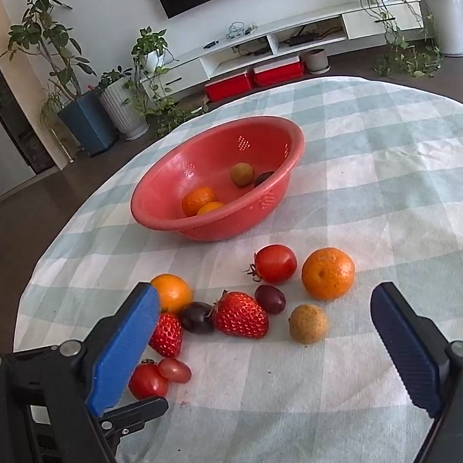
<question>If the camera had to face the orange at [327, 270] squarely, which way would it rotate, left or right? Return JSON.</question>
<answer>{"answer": "right"}</answer>
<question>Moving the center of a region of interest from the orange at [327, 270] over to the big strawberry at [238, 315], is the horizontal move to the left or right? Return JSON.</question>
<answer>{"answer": "left"}</answer>
